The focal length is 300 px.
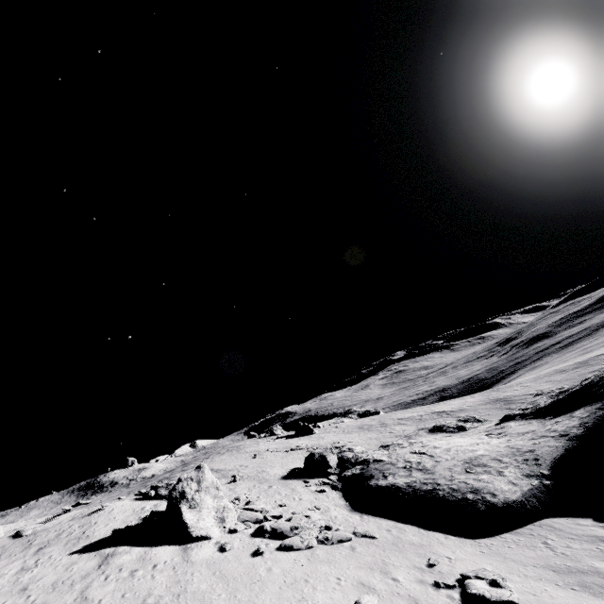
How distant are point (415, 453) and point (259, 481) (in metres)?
12.9

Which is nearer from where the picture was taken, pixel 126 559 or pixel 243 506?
pixel 126 559

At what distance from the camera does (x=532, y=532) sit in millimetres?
13070

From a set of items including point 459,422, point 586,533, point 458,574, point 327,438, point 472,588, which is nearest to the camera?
point 472,588

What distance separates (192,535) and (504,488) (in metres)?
15.6

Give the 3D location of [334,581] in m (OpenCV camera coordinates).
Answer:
(1.15, 9.91, 10.70)

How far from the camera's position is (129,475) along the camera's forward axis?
7325 cm

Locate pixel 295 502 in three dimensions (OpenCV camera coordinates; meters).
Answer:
(-0.40, 13.04, 19.64)

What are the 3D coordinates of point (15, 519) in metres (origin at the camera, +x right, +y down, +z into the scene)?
(-59.01, 44.82, 62.22)

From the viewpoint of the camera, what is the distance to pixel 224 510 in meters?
16.2

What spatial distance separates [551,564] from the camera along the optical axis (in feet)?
34.4

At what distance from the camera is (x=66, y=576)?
11.9 meters

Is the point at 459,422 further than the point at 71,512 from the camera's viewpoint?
Yes

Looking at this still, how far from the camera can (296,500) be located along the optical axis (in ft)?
65.7

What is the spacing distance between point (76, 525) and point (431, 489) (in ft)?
64.9

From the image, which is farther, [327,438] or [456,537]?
[327,438]

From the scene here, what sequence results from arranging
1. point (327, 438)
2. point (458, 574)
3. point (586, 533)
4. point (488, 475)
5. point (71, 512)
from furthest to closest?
1. point (327, 438)
2. point (71, 512)
3. point (488, 475)
4. point (586, 533)
5. point (458, 574)

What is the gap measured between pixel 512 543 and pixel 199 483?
49.2 ft

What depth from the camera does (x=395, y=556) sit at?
1226 centimetres

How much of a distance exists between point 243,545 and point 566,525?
565 inches

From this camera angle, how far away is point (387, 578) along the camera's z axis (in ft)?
35.1

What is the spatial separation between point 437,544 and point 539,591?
4420 mm

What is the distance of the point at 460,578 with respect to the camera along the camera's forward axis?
10.4 m
